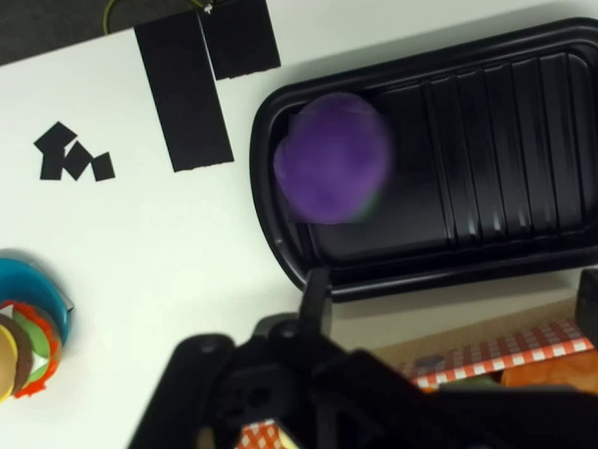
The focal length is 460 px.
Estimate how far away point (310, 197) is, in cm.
27.2
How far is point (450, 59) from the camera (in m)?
0.284
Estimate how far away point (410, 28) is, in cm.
30.4
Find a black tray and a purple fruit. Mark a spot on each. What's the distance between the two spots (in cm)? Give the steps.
Black tray: pixel (511, 156), depth ≈ 31.1 cm
Purple fruit: pixel (335, 163), depth ≈ 26.2 cm
Gap across the image ≈ 11.7 cm
Depth gap = 31.1 - 26.2 = 4.9 cm
Total distance = √(gap across the image² + depth gap²) = √(11.7² + 4.9²) = 12.7 cm
